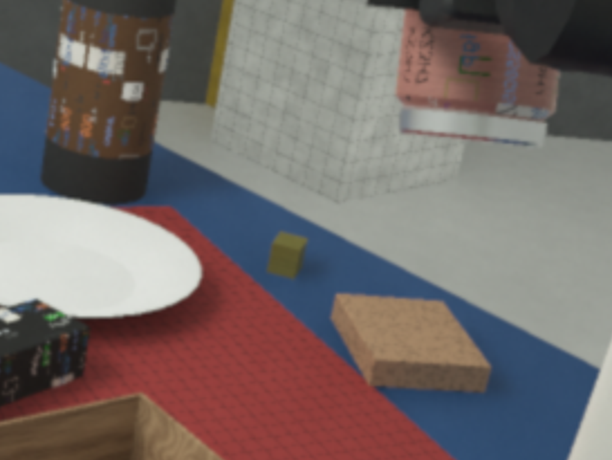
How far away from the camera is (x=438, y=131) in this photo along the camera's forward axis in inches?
29.98

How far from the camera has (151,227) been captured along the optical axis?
1.068 metres

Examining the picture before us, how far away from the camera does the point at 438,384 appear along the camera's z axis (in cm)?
95.3

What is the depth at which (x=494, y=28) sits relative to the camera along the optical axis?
2.150 ft

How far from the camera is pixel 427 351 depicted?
0.960 meters

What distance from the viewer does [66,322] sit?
865 millimetres

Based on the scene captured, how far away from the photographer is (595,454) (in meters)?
0.436
